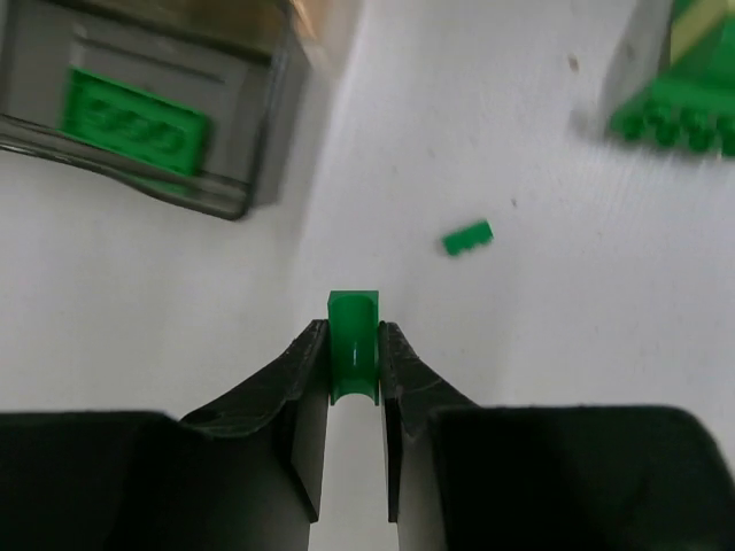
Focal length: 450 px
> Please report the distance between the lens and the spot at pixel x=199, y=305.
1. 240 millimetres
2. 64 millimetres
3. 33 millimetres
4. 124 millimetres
1
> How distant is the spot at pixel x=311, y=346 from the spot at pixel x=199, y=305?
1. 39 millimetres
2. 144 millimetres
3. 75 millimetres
2
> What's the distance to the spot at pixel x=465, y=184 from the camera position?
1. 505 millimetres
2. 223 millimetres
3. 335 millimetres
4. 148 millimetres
2
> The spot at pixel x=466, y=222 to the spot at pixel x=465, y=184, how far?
19 millimetres.
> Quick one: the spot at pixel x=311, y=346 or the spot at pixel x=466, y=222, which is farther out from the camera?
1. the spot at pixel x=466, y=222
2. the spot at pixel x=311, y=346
1
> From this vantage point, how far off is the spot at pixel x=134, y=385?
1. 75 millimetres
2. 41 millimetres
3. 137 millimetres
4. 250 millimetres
4
